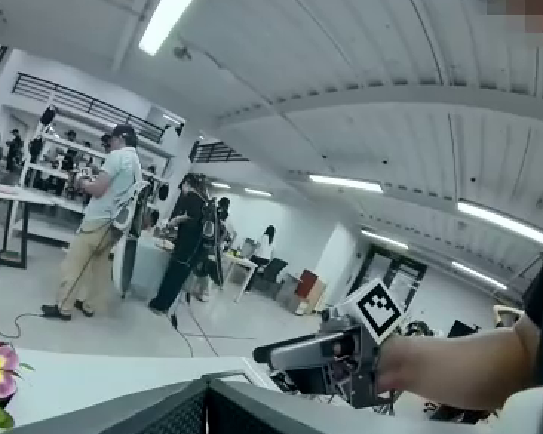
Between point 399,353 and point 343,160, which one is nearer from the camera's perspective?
point 399,353

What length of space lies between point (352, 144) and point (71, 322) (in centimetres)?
390.1

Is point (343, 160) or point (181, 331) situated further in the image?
point (343, 160)

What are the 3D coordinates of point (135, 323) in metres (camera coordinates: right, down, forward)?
(-1.218, 0.966, 1.626)

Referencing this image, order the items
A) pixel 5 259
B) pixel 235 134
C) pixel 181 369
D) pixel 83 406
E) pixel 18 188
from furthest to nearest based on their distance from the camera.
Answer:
pixel 235 134, pixel 18 188, pixel 5 259, pixel 181 369, pixel 83 406

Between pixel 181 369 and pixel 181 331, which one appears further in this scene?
pixel 181 331

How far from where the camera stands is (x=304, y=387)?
0.900 feet

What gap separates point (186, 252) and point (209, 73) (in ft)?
7.958

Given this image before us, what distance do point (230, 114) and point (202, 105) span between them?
1.720 ft

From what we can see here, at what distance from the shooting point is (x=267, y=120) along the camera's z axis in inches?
128.56

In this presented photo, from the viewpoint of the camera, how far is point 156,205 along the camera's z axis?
310.7cm

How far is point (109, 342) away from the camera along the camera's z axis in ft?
3.913

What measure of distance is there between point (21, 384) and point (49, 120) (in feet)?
10.772

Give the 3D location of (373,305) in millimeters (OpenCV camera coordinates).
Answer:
(135, 107, 276)

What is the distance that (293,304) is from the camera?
16.602 feet

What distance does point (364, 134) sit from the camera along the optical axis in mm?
2979

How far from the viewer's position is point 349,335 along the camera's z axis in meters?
0.262

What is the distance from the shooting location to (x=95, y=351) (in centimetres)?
102.9

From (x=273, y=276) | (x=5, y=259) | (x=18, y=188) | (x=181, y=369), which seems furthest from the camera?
(x=273, y=276)

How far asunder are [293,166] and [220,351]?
4.041 metres

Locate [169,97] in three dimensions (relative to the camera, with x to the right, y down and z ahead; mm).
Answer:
(-1573, -2126, 3449)

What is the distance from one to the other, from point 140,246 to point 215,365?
183.0 centimetres

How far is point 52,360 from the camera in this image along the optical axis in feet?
0.741
